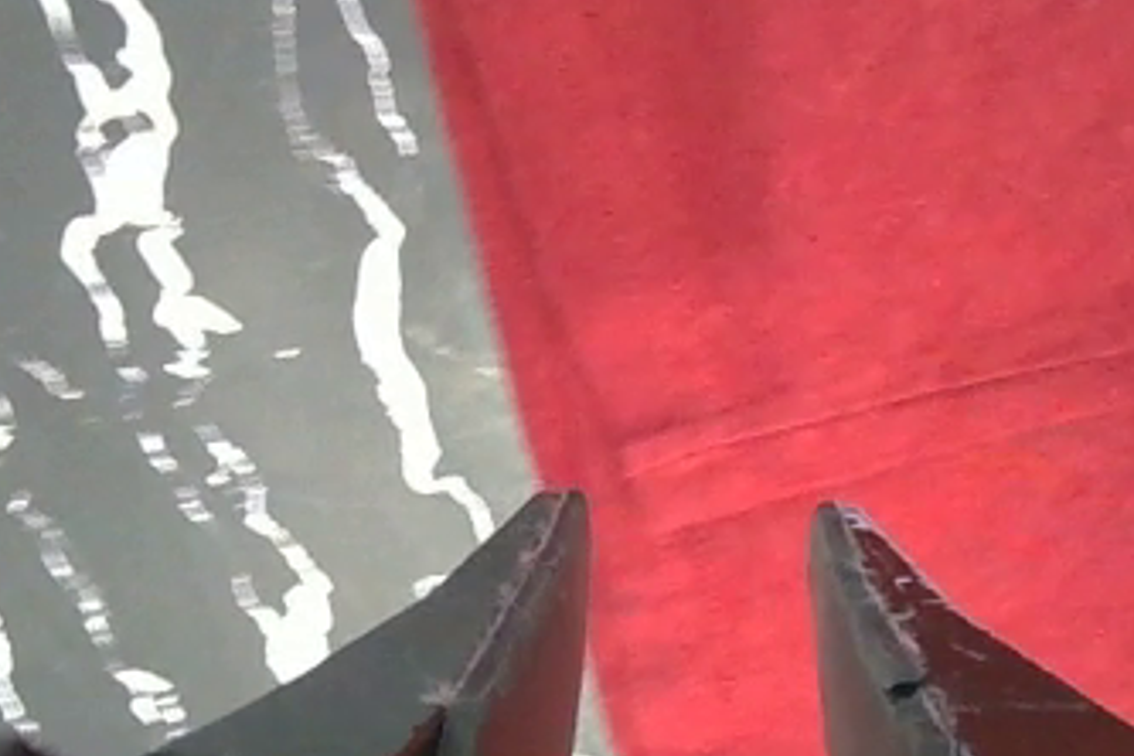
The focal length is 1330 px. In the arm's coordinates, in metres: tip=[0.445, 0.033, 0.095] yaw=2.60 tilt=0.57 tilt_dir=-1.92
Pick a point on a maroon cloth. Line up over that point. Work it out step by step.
Maroon cloth: pixel (1111, 35)
Going straight down, the gripper lands at: (760, 322)
Error right in the image ≈ 0.053 m
Error up in the image ≈ 0.049 m
Image right, in the arm's axes = (cos(yaw), sin(yaw)) = (cos(2.60), sin(2.60)) = (-0.857, 0.516)
Image up, in the arm's axes = (-sin(yaw), cos(yaw)) = (-0.516, -0.857)
Move = error right × image right + error up × image up = 0.053 × (-0.857, 0.516) + 0.049 × (-0.516, -0.857) = (-0.071, -0.015) m
Goal = tip + move = (0.445, 0.033) + (-0.071, -0.015) = (0.374, 0.018) m
Distance to move = √((-0.071)² + (-0.015)²) = 0.073 m
Already lined up (within 0.02 m)? 0.073 ≥ 0.02, so no
